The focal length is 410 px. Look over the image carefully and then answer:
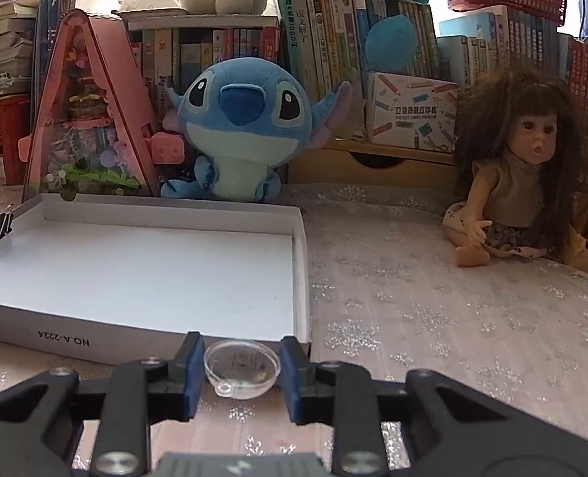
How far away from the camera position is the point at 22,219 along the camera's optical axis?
384mm

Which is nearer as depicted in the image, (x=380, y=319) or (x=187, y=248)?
(x=380, y=319)

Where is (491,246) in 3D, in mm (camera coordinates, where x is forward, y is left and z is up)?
(455, -234, -9)

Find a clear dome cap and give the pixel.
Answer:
(242, 367)

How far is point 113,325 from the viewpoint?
0.741 ft

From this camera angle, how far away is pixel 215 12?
0.53m

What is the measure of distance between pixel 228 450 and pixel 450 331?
0.668ft

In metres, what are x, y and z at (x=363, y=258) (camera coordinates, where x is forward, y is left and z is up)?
(0.422, -0.071, -0.021)

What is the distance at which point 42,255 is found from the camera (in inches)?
13.85

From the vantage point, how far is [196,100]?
1.399 feet

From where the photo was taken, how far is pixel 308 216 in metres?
0.51

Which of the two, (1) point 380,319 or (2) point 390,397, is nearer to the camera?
(2) point 390,397

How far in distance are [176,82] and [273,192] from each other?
0.777ft

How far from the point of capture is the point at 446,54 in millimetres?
546

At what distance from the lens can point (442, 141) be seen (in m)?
0.55

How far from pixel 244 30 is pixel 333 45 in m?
0.13

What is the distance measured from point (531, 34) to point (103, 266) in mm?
654

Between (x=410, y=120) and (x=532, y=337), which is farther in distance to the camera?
(x=410, y=120)
